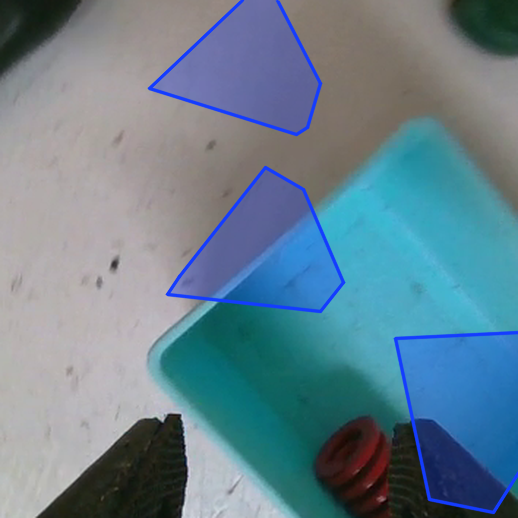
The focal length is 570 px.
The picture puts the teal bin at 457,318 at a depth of 235 mm.
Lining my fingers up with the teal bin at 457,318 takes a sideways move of 66 mm to the right.
